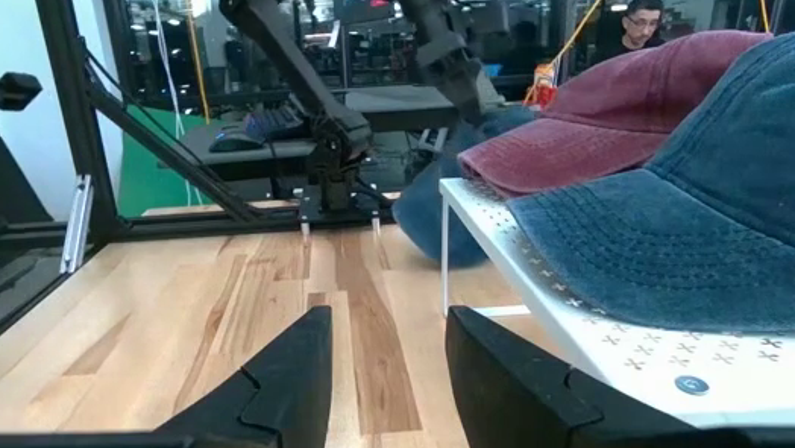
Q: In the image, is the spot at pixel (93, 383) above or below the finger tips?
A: below
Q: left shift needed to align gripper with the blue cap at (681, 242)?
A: no
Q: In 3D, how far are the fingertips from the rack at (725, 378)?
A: 0.134m
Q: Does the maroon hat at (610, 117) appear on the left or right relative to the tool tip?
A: right
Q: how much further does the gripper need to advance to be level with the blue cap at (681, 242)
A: 0.097m
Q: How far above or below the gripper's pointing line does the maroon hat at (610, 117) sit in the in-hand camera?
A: 0.018m up
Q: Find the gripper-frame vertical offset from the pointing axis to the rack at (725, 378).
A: 0.046m down
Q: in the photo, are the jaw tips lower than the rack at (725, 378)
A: no
